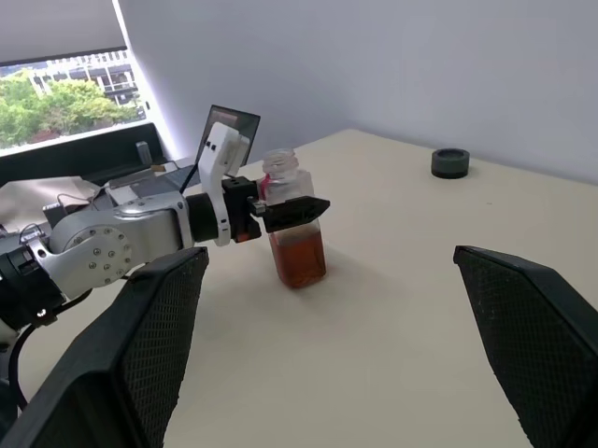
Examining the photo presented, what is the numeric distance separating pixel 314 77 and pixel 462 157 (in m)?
0.513

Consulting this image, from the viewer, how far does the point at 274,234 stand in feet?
1.296

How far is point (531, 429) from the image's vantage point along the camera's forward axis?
71 millimetres

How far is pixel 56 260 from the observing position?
0.913ft

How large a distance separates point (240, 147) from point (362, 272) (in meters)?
0.217

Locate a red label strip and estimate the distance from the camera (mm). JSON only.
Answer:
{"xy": [263, 188], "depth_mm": 364}

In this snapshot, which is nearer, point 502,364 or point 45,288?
point 502,364

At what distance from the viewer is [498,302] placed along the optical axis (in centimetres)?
8.2

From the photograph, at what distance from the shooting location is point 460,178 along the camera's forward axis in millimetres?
627

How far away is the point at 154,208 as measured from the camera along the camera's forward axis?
31.9cm

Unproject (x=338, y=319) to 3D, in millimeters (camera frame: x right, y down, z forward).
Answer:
(52, 101, 390)

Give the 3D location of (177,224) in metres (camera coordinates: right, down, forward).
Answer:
(-0.101, -0.001, 0.329)

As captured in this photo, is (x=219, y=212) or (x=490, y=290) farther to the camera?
(x=219, y=212)

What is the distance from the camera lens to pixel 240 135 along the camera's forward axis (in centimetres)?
32.9

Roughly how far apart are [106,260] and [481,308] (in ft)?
0.937

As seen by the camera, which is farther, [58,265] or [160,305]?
[58,265]

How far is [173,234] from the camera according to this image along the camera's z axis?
1.080 ft

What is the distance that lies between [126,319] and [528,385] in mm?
77
